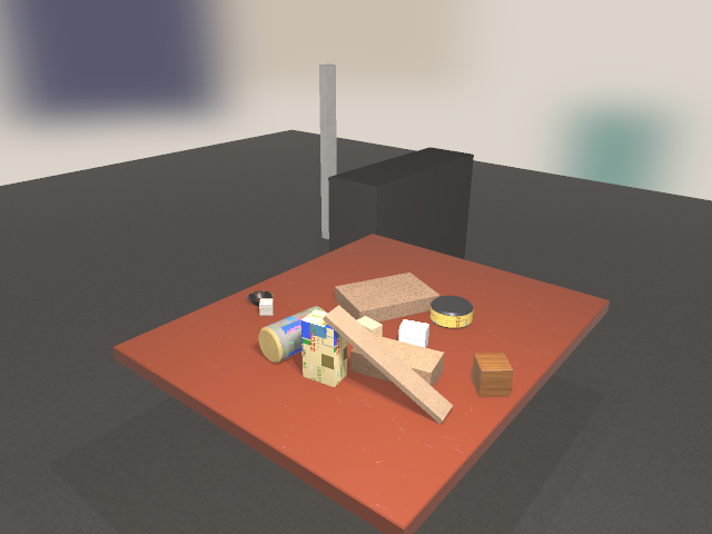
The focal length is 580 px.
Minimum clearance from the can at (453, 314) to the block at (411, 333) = 2.7 inches
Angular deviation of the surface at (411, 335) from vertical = 1°
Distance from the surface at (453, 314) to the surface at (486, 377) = 8.6 inches
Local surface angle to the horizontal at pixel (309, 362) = 90°
